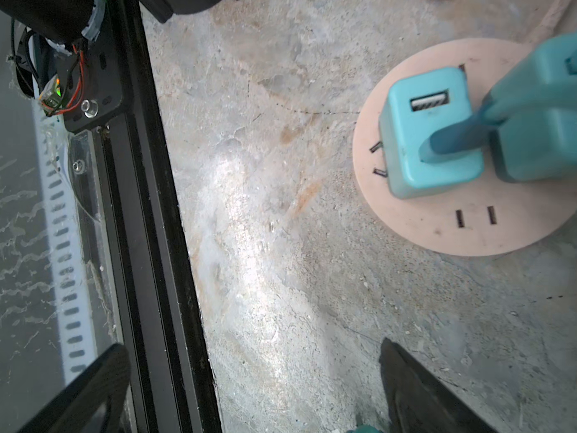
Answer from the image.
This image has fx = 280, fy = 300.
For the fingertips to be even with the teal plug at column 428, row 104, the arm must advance 0.051 m.
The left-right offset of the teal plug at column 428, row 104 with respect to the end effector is 0.070 m right.
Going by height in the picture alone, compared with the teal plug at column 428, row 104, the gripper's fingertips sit lower.
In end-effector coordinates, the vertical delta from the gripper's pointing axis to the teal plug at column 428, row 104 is 0.068 m up.
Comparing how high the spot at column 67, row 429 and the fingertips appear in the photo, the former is lower.
